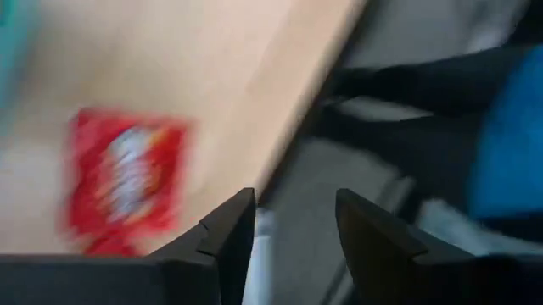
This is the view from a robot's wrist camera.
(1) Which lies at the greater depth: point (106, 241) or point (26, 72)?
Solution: Point (106, 241) is further away.
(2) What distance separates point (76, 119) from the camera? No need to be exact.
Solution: Around 17 cm.
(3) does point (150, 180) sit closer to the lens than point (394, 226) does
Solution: no
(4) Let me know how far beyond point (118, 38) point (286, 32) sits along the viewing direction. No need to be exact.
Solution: Depth difference is 5 cm.
